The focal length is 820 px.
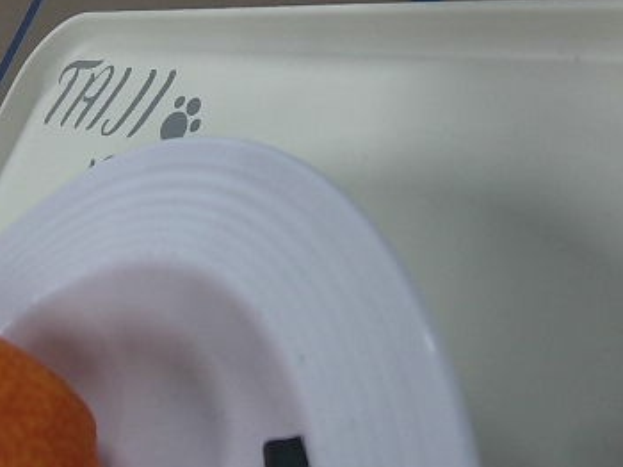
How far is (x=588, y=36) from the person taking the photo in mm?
192

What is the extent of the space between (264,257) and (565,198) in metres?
0.077

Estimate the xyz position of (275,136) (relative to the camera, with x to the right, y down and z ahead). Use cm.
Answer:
(-1.1, -3.0, 24.9)

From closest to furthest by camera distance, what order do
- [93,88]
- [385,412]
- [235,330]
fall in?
[385,412], [235,330], [93,88]

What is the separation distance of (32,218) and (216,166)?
0.063 meters

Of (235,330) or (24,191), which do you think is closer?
(235,330)

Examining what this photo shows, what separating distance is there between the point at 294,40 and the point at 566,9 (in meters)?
0.091

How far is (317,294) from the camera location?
0.131 m

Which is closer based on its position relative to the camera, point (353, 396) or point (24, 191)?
point (353, 396)

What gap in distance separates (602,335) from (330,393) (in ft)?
0.231

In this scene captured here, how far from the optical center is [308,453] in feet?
0.407

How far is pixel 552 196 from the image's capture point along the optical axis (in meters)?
0.186

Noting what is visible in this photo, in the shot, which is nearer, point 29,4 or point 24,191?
point 24,191

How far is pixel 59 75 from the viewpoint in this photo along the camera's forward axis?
0.346 m

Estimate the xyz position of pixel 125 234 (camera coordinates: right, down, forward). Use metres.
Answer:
(-0.039, 0.000, 0.171)

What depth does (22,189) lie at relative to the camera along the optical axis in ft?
1.077

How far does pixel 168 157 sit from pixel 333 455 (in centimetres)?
7.6

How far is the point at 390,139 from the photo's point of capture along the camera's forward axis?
0.221m

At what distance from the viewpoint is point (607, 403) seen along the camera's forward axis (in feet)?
0.533

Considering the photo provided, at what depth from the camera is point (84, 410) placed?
0.173 m

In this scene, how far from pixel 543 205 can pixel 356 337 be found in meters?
0.080

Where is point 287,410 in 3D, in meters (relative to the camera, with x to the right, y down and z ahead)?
(-0.004, 0.028, 0.134)

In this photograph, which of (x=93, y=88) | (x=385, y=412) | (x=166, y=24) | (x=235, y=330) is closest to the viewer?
(x=385, y=412)
